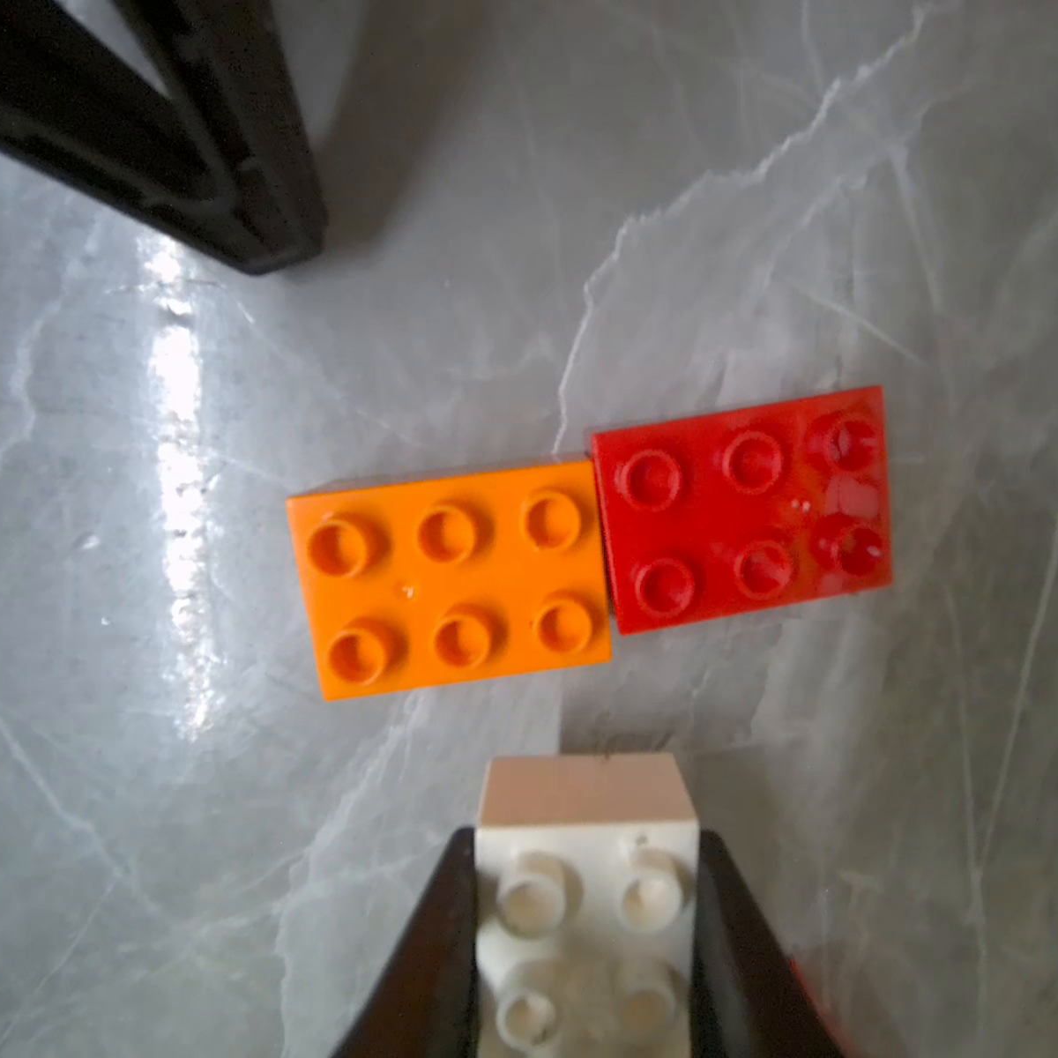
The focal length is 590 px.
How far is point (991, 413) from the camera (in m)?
0.118
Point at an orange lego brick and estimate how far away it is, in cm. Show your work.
Location: (450, 570)
Opposite edges: (306, 599), (603, 557)
Span in pixels = sqrt((603 - 306)^2 + (599 - 557)^2) = 300 px
Real span: about 4.7 cm
Depth = focal length * real span / span in pixels = 590 * 4.7 / 300 = 9.2 cm
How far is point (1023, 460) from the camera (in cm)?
12.0
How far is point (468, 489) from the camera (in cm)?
9.2
